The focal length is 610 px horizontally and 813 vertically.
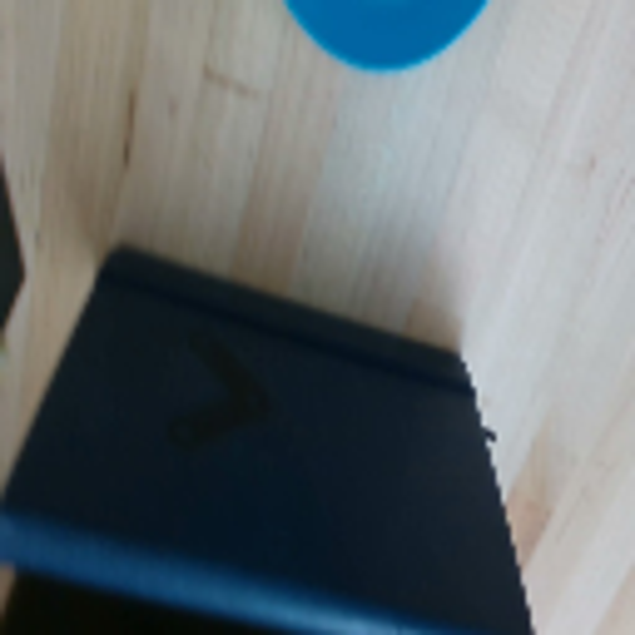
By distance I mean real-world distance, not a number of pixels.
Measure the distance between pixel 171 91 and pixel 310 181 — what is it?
0.078m

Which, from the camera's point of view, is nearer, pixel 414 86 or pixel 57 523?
pixel 57 523

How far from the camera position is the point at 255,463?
0.775ft

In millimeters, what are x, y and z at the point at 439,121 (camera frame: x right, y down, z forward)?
(62, -75, 315)

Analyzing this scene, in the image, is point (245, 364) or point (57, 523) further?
point (245, 364)

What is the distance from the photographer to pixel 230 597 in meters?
0.198

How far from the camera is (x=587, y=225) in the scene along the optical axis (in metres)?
0.334

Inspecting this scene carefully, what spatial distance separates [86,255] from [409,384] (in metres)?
0.185

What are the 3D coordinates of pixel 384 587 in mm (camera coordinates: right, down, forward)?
(23, 70, 211)

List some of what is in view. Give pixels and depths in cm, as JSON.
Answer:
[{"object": "panel", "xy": [250, 424], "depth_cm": 25.3}, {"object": "bowl", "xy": [384, 27], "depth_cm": 27.7}]

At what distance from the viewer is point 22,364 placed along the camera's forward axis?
0.367 metres

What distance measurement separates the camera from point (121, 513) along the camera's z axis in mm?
202

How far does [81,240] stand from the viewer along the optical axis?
340 millimetres

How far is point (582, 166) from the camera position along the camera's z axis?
32.2 centimetres

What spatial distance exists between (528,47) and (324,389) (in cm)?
16.0

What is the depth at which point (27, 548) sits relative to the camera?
192 millimetres

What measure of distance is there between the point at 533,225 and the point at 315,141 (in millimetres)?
123
